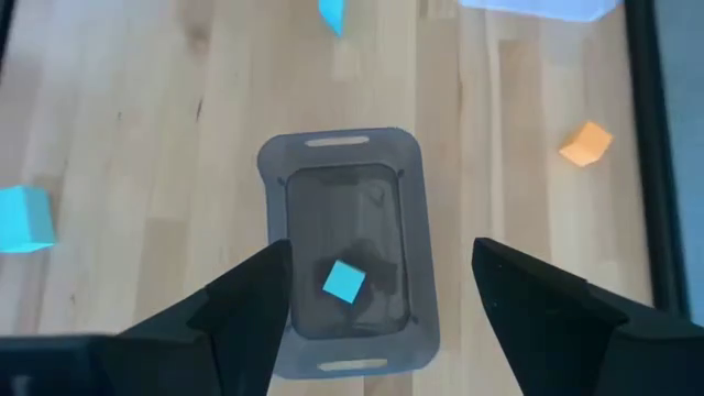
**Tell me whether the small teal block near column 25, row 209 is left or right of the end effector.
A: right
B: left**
B

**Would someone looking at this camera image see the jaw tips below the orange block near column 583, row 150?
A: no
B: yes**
B

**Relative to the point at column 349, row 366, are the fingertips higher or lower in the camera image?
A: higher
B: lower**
A

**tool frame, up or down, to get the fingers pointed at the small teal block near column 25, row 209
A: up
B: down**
B

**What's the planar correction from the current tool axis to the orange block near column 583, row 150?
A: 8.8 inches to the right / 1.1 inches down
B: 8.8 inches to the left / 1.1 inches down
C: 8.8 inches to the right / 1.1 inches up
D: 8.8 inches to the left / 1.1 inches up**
A

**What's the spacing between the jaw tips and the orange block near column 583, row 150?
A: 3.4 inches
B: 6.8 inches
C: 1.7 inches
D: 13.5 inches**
D

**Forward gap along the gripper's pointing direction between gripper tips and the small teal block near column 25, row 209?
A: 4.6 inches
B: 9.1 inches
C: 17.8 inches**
B

